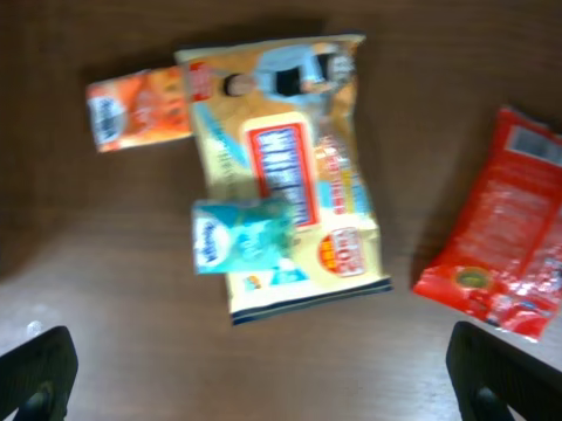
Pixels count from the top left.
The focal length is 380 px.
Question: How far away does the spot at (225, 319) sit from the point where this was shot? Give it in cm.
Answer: 34.7 cm

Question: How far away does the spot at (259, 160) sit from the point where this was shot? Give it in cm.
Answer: 28.8 cm

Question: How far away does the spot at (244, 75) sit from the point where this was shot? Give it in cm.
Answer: 27.2 cm

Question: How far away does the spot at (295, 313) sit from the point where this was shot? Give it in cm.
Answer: 34.7 cm

